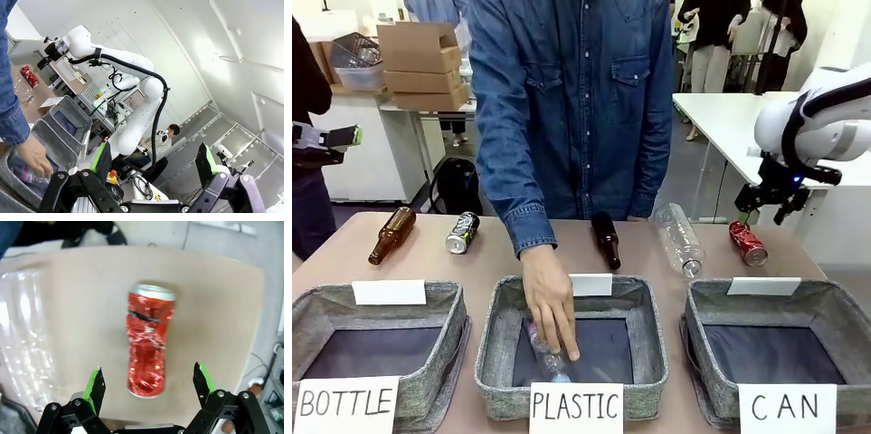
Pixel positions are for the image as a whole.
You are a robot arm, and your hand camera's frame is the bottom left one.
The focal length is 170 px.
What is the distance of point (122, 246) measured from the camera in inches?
7.29

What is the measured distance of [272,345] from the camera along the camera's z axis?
3.543 feet

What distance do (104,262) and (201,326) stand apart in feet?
0.48

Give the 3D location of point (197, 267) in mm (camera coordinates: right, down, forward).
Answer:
(67, -73, 185)

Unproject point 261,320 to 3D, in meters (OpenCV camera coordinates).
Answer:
(0.908, -0.062, 1.035)

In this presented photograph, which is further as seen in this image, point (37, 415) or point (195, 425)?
point (37, 415)

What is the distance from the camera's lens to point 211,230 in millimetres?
863

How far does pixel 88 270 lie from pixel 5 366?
289 millimetres

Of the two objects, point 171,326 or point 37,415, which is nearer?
point 171,326

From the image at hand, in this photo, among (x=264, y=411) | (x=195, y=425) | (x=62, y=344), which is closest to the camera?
(x=195, y=425)

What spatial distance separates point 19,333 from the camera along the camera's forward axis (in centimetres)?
23.7

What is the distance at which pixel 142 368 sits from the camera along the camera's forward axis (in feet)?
0.60

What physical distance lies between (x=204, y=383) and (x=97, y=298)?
16.1 centimetres

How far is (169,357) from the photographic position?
22.4 centimetres

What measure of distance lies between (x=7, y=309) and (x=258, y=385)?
1.68m

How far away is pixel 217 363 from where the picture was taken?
221 mm

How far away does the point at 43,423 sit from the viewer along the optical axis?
2.98 inches
